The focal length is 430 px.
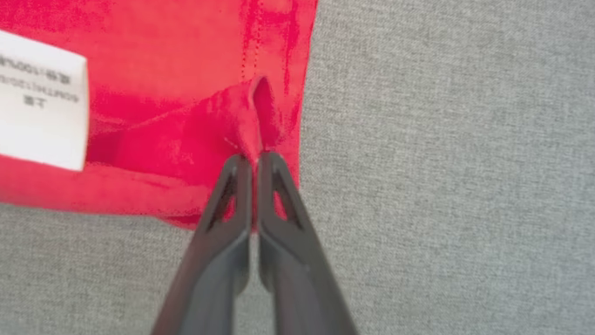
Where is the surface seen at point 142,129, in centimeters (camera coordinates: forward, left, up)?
(15.1, 5.6, 1.3)

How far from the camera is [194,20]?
0.163 metres

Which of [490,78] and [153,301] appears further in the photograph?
[490,78]

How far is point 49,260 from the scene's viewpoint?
6.22 inches

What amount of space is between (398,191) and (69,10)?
5.88 inches

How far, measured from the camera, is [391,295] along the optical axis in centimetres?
18.4

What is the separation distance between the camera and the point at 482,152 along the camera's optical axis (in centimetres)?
18.9

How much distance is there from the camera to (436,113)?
7.27 inches

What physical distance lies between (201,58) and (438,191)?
110mm

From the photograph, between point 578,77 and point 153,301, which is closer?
point 153,301

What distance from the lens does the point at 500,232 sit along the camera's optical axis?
192 millimetres

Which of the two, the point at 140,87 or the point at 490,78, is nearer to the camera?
the point at 140,87

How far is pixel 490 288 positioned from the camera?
19.3 cm

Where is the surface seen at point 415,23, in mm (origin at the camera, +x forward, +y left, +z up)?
(182, -49, 60)

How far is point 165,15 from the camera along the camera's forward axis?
0.526ft

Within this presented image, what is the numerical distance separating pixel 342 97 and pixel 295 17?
37mm

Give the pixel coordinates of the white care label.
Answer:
(31, 97)

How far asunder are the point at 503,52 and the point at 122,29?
158 millimetres
